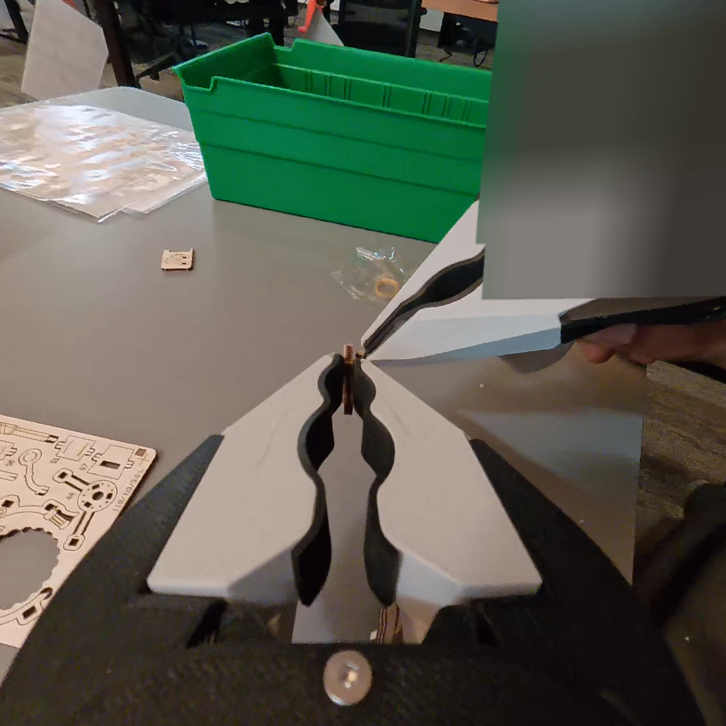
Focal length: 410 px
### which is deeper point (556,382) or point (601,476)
point (556,382)

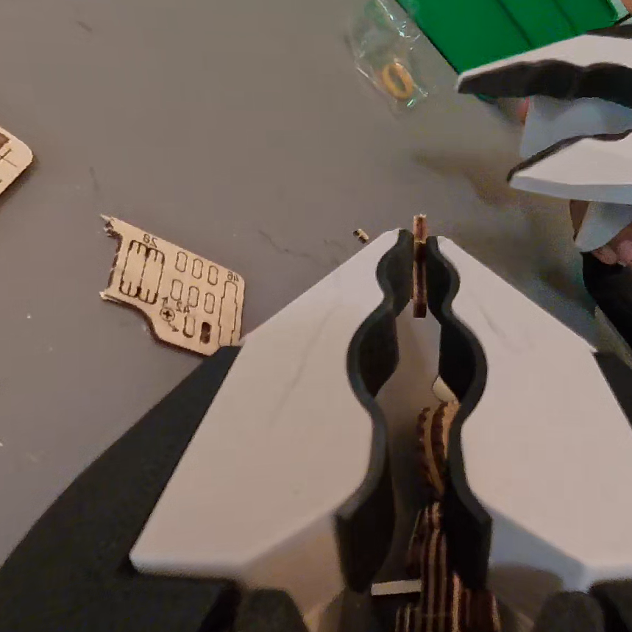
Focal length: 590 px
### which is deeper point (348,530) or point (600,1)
point (600,1)

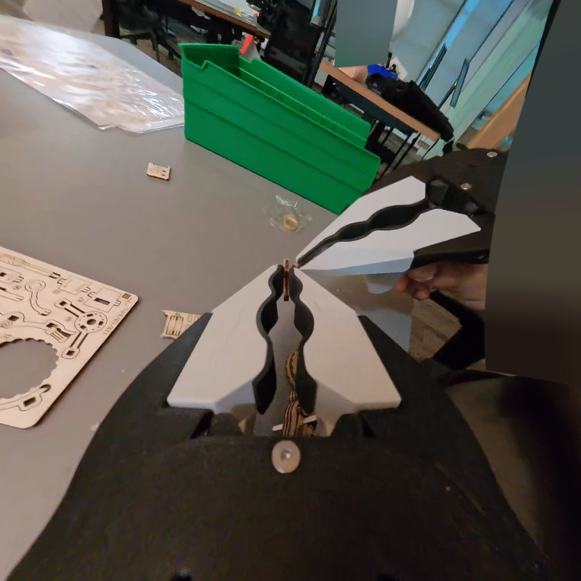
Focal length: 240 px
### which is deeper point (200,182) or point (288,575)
point (200,182)

